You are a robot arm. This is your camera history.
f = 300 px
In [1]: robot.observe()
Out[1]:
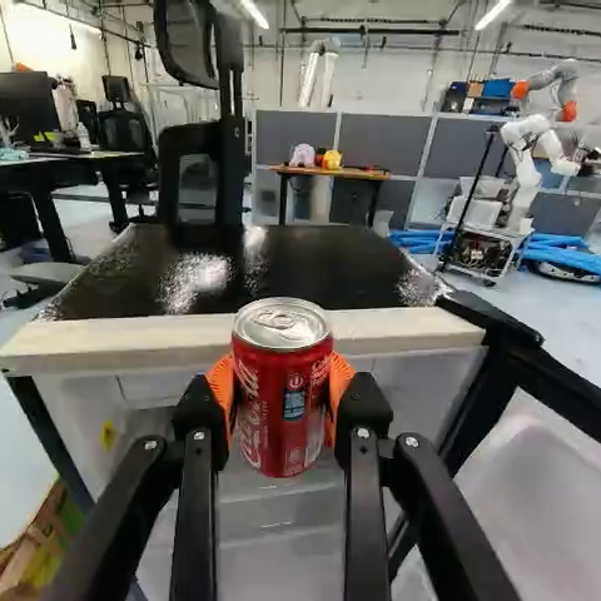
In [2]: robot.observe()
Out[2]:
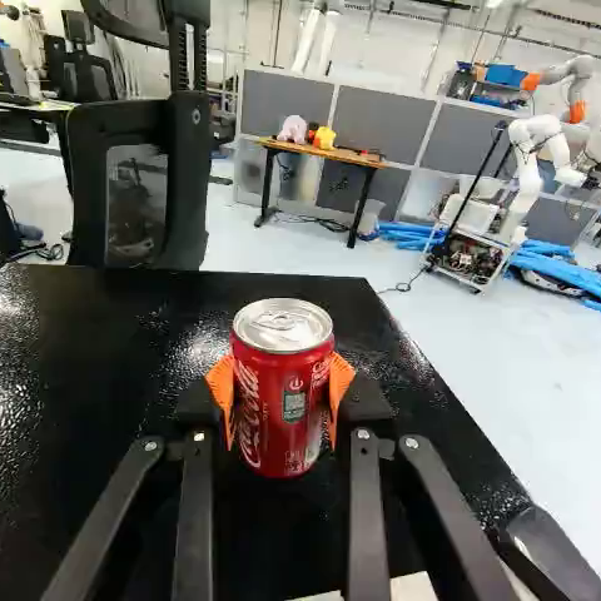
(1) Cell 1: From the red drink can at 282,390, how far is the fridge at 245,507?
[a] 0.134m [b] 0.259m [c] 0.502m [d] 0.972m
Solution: c
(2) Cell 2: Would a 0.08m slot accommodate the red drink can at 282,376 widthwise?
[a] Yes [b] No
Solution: a
